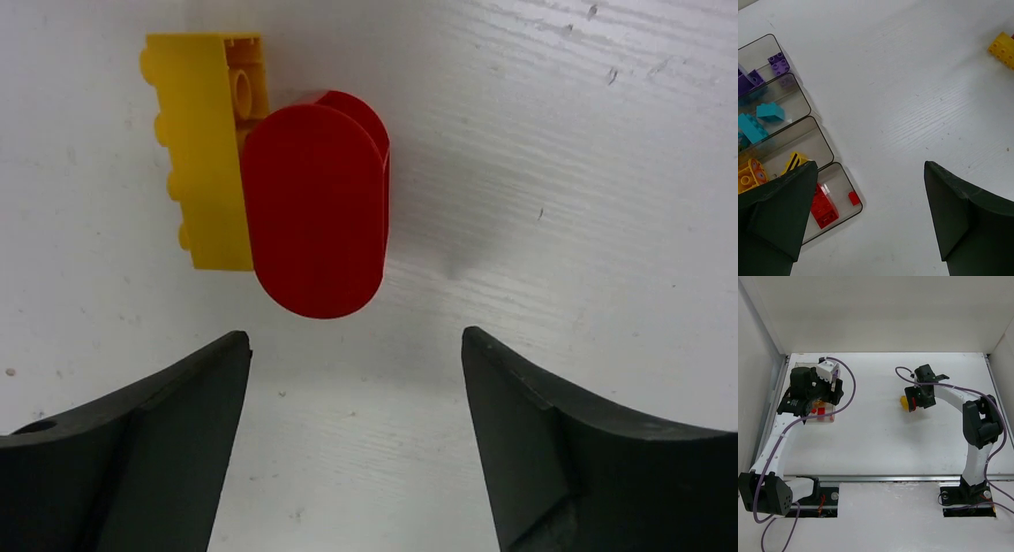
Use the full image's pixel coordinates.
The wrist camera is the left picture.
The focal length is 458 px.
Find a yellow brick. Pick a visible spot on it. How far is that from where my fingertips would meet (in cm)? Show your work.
Where the fingertips would meet: at (355, 338), depth ≈ 14.9 cm
Yellow brick: at (207, 161), depth ≈ 11.8 cm
Ahead = object depth - fingertip depth = 11.8 - 14.9 = -3.1 cm
Right of the fingertips ≈ -3.7 cm
Down from the fingertips ≈ -5.0 cm
Total distance = √(ahead² + right² + down²) = √((-3.1)² + (-3.7)² + (-5.0)²) = 6.9 cm
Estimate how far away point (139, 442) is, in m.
0.08
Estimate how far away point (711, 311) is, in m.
0.17
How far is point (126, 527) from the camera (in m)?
0.07
